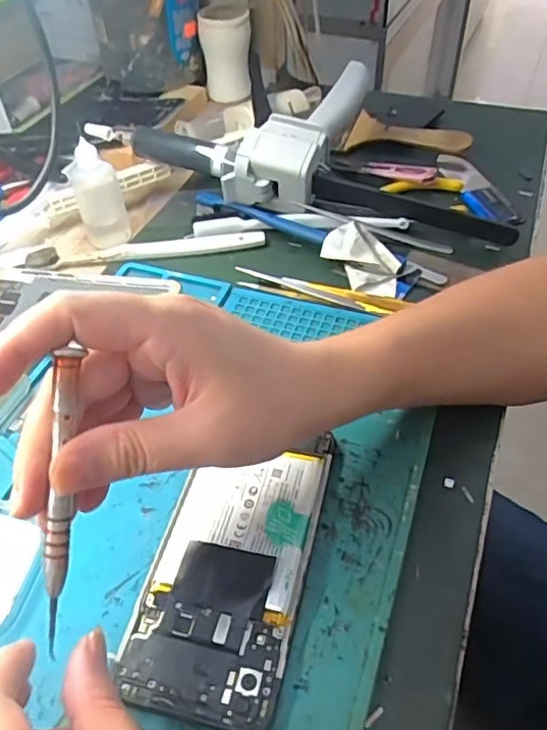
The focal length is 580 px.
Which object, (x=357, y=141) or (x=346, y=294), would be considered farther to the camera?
(x=357, y=141)

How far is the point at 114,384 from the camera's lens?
0.746 feet

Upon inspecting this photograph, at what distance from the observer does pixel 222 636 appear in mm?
255

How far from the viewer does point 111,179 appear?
0.446m

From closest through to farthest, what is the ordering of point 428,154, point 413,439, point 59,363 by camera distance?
point 59,363 < point 413,439 < point 428,154

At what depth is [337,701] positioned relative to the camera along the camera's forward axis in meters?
0.242

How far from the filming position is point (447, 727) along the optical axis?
0.778ft

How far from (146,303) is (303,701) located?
17.6 centimetres

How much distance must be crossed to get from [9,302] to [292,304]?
0.197 metres

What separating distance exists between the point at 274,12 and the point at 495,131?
257 millimetres

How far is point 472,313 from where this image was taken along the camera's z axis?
0.299 meters

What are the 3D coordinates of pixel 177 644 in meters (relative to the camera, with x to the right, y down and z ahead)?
(-0.042, 0.122, 0.253)

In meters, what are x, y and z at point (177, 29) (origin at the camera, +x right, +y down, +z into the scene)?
(-0.094, -0.329, 0.579)

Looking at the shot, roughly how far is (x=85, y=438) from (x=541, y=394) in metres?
0.253

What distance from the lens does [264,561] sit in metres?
0.275

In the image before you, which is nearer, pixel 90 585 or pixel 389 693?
pixel 389 693

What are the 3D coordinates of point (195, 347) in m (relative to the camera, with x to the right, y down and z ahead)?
(-0.029, -0.007, 0.215)

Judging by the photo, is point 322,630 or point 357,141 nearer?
point 322,630

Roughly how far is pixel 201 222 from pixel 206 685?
329 millimetres

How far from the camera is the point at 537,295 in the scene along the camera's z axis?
1.028 feet

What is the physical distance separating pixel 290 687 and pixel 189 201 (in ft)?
1.278

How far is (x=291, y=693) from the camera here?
0.804ft

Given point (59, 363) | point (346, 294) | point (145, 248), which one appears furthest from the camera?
point (145, 248)
